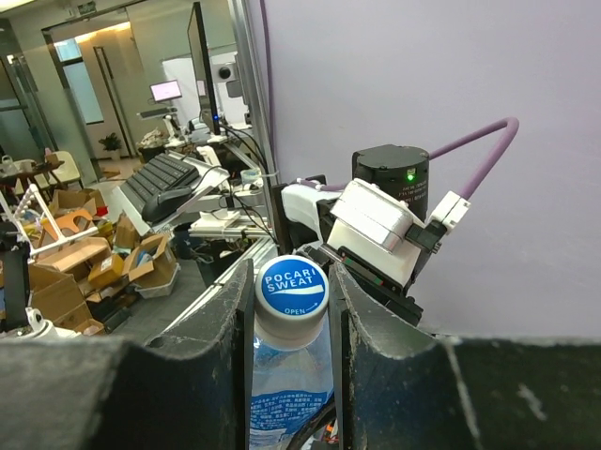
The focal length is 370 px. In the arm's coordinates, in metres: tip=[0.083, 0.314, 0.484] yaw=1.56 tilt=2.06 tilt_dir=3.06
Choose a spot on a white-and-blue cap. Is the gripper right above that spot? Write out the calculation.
White-and-blue cap: at (291, 286)
Where the gripper would land: (293, 269)
Error right in the image ≈ -0.001 m
Error up in the image ≈ -0.013 m
Image right, in the arm's axes = (cos(yaw), sin(yaw)) = (cos(1.56), sin(1.56)) = (0.011, 1.000)
Image up, in the arm's axes = (-sin(yaw), cos(yaw)) = (-1.000, 0.011)
Move = error right · image right + error up · image up = -0.001 · (0.011, 1.000) + (-0.013) · (-1.000, 0.011) = (0.013, -0.001) m
Target = tip + move = (0.083, 0.314) + (0.013, -0.001) = (0.096, 0.313) m
Distance to move = √(0.013² + (-0.001)²) = 0.013 m
Lined up (within 0.02 m)? 0.013 < 0.02, so yes
